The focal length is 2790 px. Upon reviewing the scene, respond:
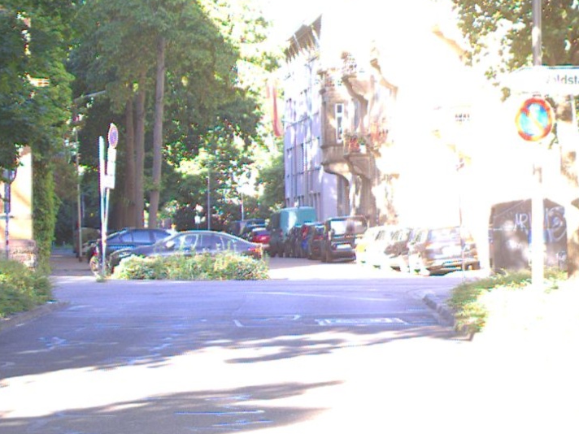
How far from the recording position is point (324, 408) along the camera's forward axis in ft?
78.6

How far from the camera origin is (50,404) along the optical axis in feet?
81.7

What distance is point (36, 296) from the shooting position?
46.7 metres

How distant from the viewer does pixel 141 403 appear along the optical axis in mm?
24532

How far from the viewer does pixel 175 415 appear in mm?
23052
